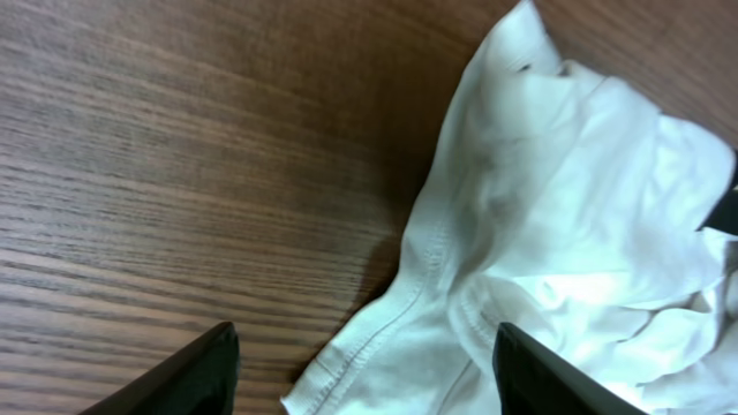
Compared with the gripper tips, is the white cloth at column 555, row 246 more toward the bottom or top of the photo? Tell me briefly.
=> The white cloth at column 555, row 246 is closer to the top edge than the gripper tips.
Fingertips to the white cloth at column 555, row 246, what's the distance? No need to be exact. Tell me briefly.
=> 76 mm.
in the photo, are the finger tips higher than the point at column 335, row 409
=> Yes.
